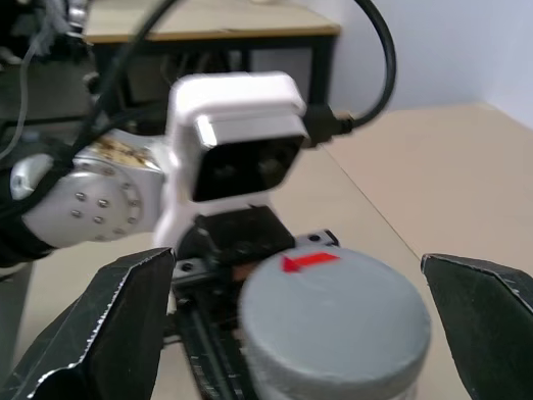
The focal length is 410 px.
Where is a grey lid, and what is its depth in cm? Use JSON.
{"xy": [337, 331], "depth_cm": 9.2}
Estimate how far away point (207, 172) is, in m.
0.149
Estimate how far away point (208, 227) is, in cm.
17.1
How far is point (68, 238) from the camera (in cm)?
24.3
